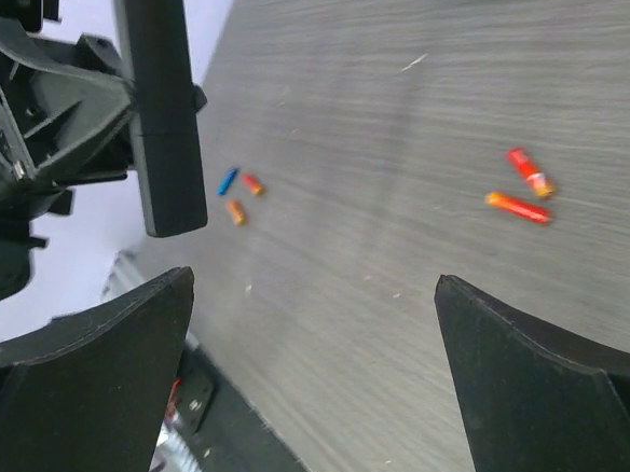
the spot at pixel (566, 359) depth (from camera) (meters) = 0.074
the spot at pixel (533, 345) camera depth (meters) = 0.083
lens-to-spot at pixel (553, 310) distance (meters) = 0.260
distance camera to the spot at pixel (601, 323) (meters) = 0.241
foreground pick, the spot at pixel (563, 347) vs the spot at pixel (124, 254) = spot at pixel (563, 347)
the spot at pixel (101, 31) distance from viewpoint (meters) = 0.614
